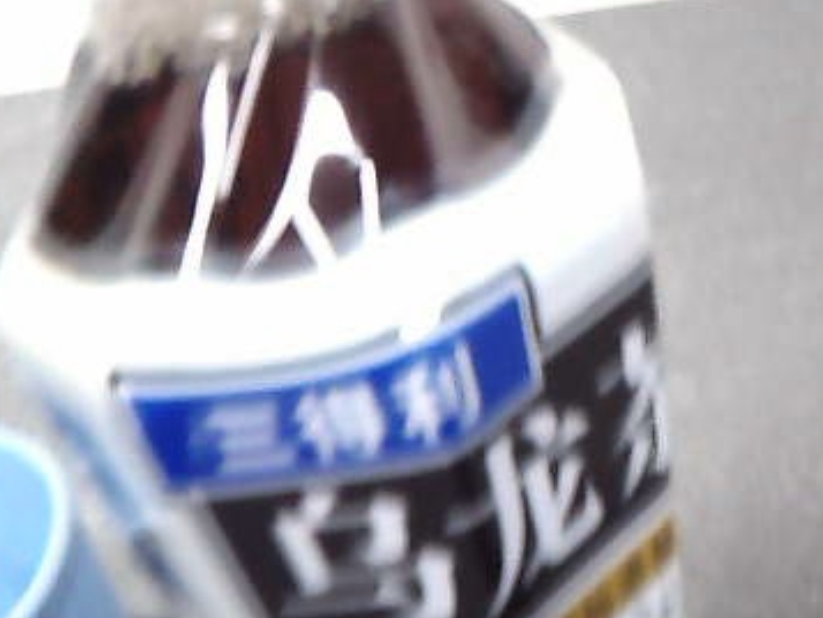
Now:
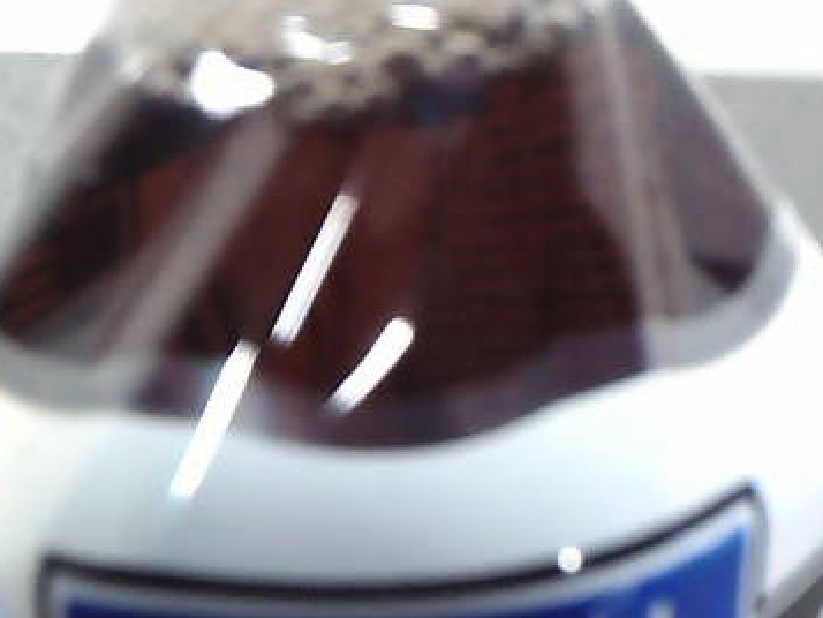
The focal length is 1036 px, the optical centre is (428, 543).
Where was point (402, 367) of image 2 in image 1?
moved
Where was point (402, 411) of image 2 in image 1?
moved
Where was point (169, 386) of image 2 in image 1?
moved
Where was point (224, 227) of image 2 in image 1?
moved
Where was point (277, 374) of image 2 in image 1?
moved
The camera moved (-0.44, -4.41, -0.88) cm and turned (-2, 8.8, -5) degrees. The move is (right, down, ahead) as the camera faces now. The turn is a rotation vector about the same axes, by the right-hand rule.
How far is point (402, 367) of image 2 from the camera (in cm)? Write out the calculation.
Match in image 1: it moved, so can't triangulate
Estimated depth ≈ 7.8 cm
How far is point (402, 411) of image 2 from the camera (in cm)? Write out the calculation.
Match in image 1: it moved, so can't triangulate
Estimated depth ≈ 7.5 cm
